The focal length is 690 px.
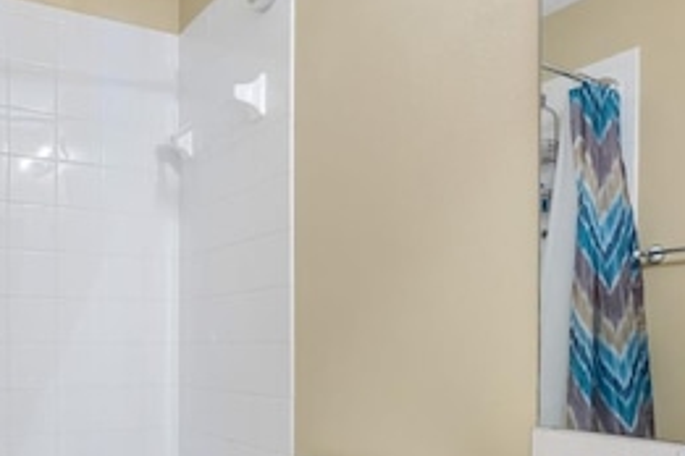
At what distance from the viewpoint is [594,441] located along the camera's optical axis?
1.09 meters

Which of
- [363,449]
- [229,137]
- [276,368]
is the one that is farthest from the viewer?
[229,137]

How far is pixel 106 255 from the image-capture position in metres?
2.37

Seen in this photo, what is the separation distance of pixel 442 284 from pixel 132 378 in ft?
4.57

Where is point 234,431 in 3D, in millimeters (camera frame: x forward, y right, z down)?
(2074, -341, 638)

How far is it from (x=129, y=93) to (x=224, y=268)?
770mm

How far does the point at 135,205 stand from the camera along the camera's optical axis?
8.05 ft

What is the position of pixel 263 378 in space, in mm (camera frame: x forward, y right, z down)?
(1959, -235, 443)

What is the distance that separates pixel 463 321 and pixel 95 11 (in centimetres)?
181

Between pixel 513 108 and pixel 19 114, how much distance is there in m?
1.67

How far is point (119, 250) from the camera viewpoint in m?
2.40

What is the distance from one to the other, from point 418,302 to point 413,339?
3.1 inches

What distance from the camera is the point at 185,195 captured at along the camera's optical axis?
250 centimetres

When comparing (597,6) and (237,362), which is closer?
(597,6)

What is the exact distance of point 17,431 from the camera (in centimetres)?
210

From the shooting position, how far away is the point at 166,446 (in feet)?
7.82

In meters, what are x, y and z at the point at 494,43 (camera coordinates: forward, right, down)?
(1.37, 0.27, -0.32)

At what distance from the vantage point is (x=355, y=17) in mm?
1739

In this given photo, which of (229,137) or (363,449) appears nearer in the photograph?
(363,449)

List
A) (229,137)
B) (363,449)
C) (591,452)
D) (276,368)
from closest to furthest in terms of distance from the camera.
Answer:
(591,452) → (363,449) → (276,368) → (229,137)

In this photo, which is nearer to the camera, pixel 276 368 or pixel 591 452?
pixel 591 452

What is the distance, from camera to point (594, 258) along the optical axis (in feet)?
3.89

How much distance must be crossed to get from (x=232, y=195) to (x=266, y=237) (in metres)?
0.27
